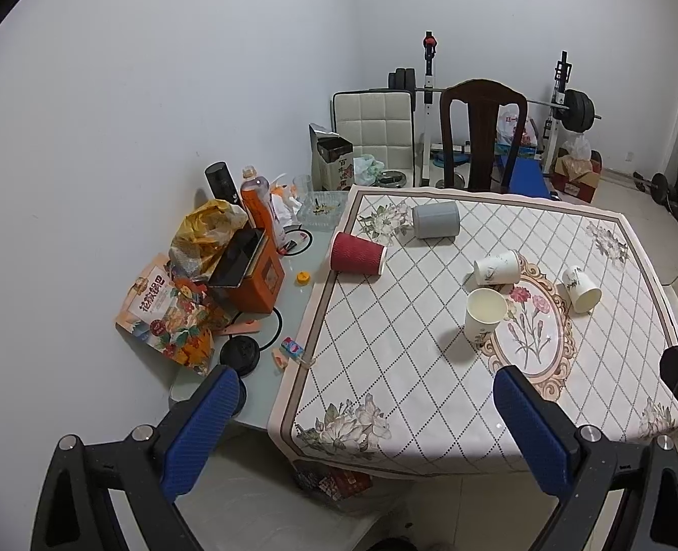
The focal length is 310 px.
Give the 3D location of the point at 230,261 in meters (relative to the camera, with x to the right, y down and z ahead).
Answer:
(-0.218, -0.028, 0.599)

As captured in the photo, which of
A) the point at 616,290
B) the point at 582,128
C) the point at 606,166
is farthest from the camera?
the point at 606,166

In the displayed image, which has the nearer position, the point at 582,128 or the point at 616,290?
the point at 616,290

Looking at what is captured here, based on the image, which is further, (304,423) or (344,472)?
(344,472)

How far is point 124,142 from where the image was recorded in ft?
1.403

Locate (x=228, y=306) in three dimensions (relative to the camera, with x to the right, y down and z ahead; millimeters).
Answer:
(-251, 69, 674)

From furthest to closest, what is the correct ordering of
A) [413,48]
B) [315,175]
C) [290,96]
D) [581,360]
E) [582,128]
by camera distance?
[413,48] → [582,128] → [315,175] → [290,96] → [581,360]

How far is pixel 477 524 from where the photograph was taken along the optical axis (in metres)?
0.759

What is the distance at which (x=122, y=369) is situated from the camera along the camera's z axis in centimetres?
46.0

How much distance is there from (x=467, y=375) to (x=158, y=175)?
704 mm

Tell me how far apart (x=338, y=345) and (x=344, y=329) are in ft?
0.122

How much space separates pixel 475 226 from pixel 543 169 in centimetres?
193.0

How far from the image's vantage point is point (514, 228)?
0.721 meters

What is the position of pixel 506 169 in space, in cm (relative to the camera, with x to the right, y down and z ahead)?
(83.3, -53.8, 133.7)

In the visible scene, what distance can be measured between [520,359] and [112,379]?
29.79 inches

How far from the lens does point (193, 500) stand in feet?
1.608

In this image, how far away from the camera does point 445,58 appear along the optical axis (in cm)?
182.1

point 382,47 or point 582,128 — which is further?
point 382,47

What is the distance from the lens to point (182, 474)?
6.8 cm

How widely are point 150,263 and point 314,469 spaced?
60.6 centimetres

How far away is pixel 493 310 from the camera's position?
49.0 cm

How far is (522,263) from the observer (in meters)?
0.641

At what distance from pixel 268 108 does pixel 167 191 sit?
51.2 cm
